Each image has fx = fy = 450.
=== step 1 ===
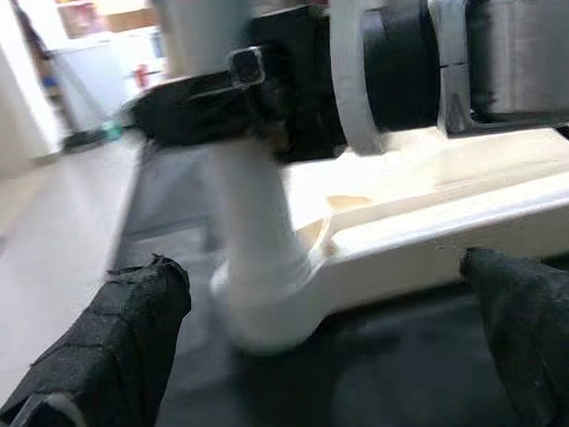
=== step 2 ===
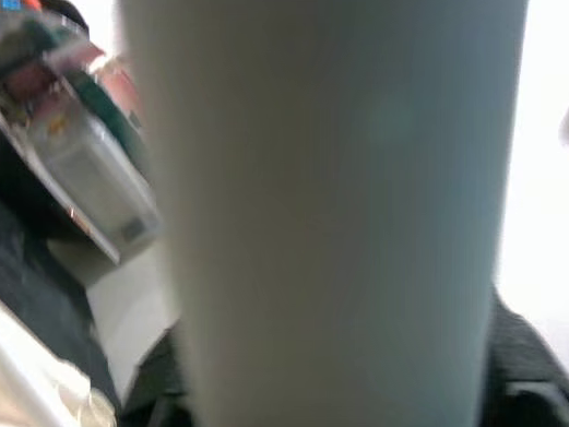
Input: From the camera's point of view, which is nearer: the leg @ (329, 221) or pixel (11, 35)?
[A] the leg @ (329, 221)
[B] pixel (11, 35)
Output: [A] the leg @ (329, 221)
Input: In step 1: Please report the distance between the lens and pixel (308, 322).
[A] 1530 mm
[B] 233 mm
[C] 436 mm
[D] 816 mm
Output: [B] 233 mm
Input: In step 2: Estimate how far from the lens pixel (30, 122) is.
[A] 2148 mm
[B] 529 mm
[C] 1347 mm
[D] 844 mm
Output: [D] 844 mm
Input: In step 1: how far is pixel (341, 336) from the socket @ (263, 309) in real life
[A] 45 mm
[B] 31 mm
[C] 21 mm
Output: [A] 45 mm
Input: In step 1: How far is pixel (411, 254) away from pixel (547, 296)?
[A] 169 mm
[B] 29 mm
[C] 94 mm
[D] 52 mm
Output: [A] 169 mm
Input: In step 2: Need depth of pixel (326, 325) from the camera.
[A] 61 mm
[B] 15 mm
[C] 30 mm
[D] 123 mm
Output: [A] 61 mm
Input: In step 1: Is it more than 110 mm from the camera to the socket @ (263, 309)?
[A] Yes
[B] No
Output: [A] Yes
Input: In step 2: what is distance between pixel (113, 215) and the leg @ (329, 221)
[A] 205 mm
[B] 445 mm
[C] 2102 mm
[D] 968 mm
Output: [D] 968 mm
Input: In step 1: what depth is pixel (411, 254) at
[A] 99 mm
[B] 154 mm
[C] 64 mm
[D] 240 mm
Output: [D] 240 mm
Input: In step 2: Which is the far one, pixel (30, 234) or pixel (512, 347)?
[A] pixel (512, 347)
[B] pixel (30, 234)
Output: [B] pixel (30, 234)
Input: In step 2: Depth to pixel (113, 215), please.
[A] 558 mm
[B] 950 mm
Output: [B] 950 mm
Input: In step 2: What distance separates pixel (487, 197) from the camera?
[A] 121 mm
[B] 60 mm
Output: [B] 60 mm
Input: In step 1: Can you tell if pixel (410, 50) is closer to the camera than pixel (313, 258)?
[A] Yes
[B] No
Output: [A] Yes
